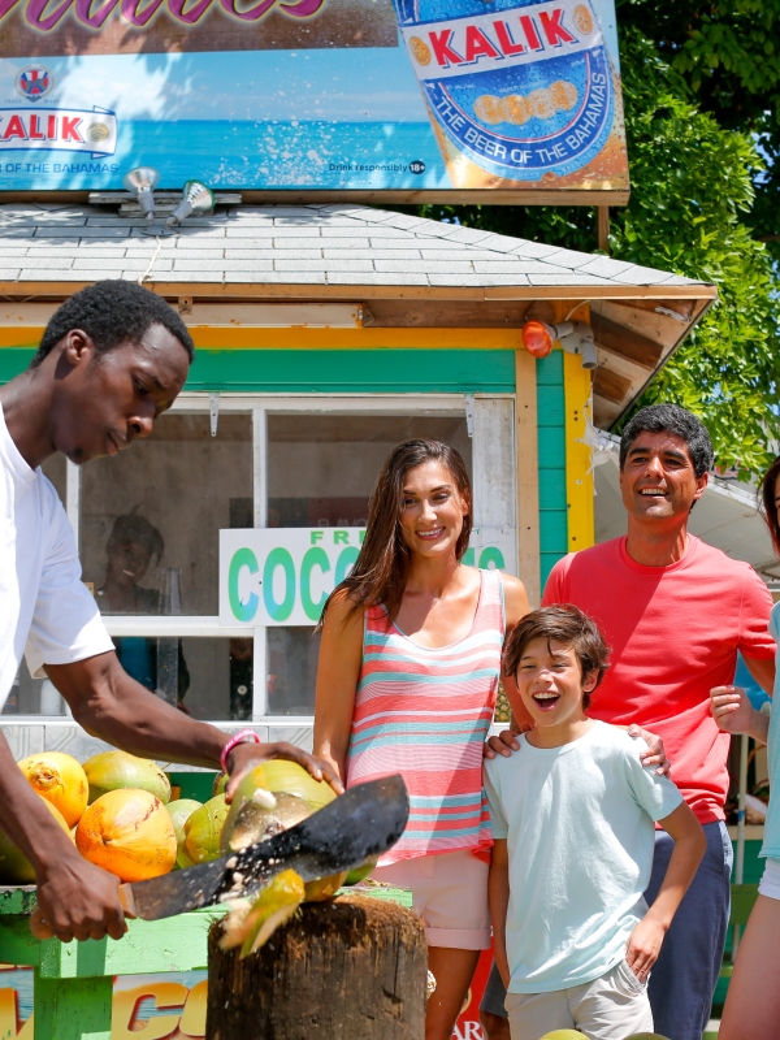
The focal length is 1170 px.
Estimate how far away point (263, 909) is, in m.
1.925
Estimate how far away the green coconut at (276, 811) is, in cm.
212.3
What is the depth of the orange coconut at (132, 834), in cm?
293.8
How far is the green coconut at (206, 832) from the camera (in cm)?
294.1
